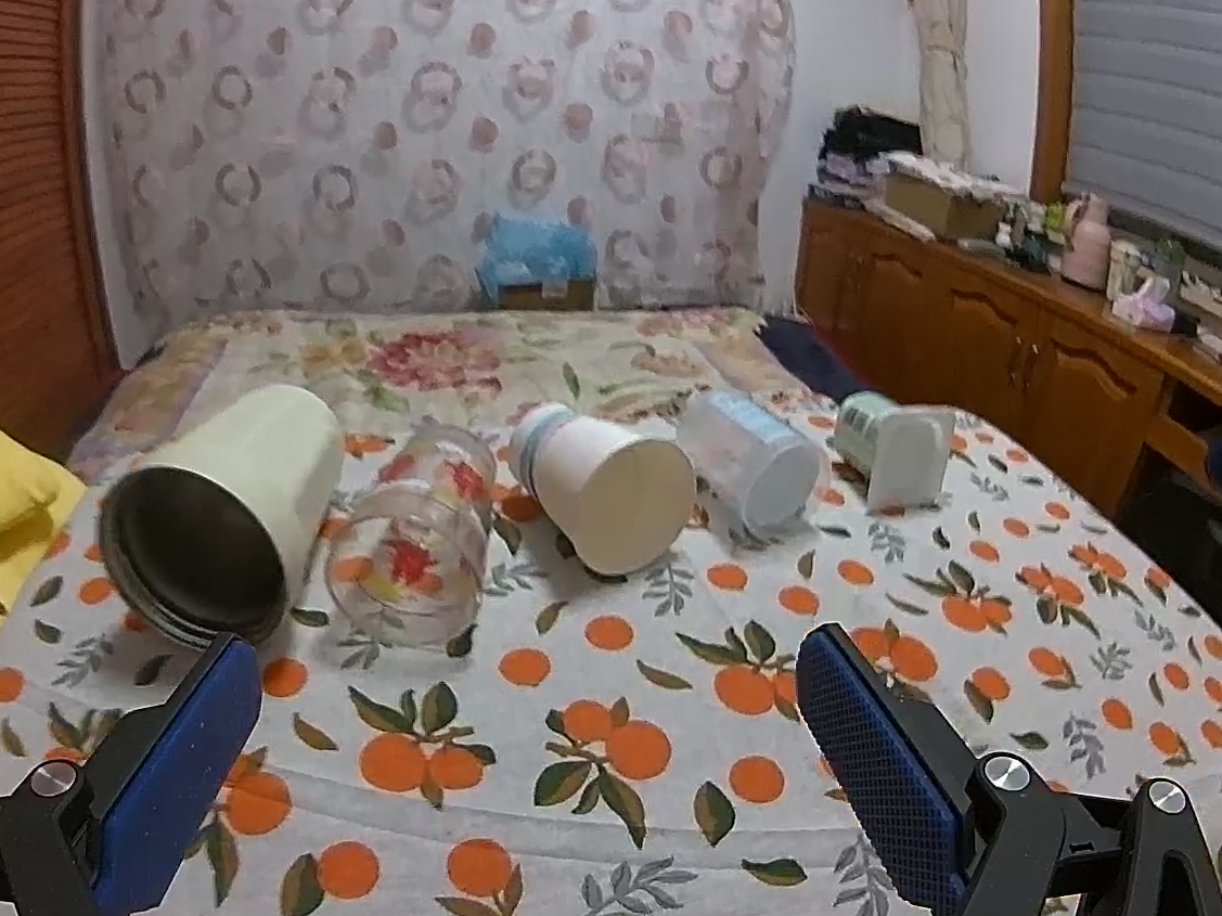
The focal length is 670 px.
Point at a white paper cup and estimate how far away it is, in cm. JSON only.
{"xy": [607, 487], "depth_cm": 29.4}
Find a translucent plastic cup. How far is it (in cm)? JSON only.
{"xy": [748, 458], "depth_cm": 33.2}
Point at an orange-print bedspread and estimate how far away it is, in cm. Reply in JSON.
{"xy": [531, 795], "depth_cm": 20.9}
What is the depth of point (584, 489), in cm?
28.9
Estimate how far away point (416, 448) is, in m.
0.313
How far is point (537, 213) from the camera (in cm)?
211.0
